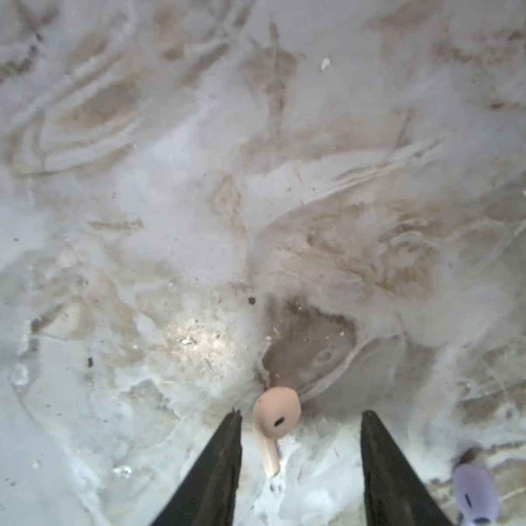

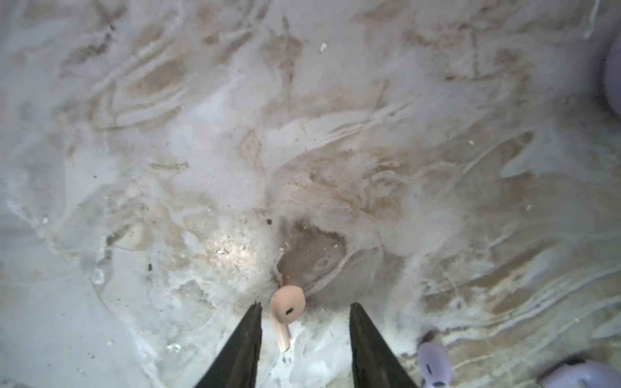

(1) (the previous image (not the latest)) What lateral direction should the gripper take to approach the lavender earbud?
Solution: right
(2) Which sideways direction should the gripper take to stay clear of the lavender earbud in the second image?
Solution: left
